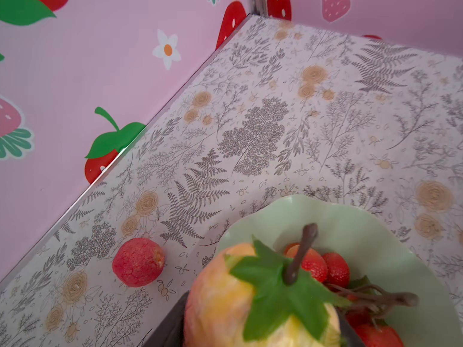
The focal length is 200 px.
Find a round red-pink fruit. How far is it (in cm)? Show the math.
Pixel: (138, 261)
Edges: (122, 245), (155, 278)
Size in pixels = sqrt((155 - 122)**2 + (278 - 245)**2) = 47 px
Actual size ~ 5.7 cm
Depth = focal length * actual size / size in pixels = 200 * 5.7 / 47 = 24.3 cm
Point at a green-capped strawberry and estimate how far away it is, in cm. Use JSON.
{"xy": [339, 272], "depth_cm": 19.8}
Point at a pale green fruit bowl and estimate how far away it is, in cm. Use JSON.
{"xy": [353, 235], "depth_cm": 20.4}
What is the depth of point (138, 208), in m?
0.331
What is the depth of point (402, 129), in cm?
29.0
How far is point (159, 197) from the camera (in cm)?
33.0
